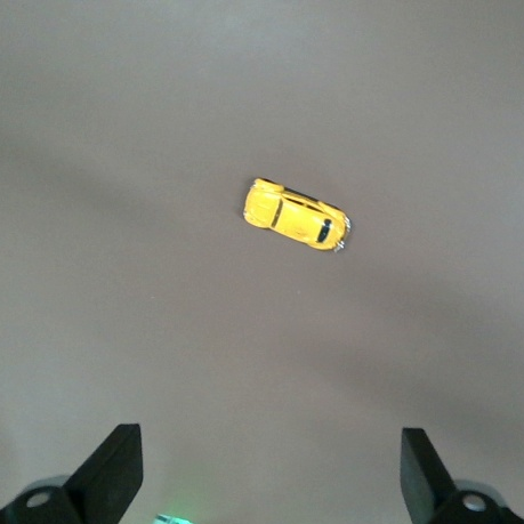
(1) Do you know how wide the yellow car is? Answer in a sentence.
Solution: Width-wise, the yellow car comes in at 43 millimetres.
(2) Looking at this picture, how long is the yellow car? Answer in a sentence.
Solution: End to end, the yellow car spans about 108 millimetres.
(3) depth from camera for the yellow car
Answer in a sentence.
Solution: The depth of the yellow car is 437 millimetres.
